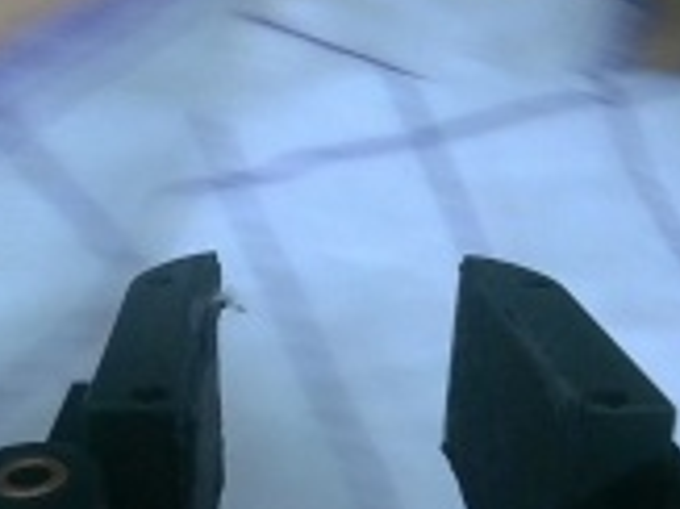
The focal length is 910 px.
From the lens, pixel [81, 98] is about 0.23 meters away.
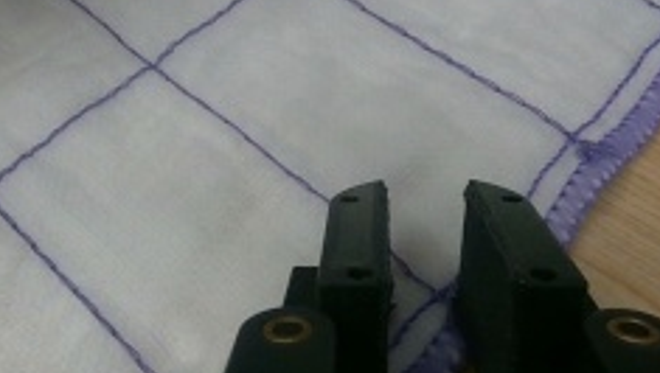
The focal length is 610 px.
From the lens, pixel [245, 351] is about 0.06 meters away.
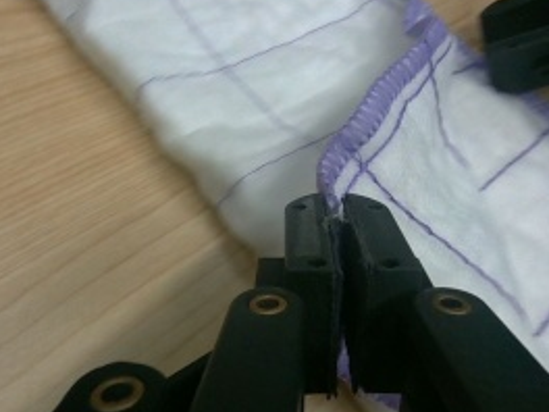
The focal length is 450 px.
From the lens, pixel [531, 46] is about 0.17 meters away.
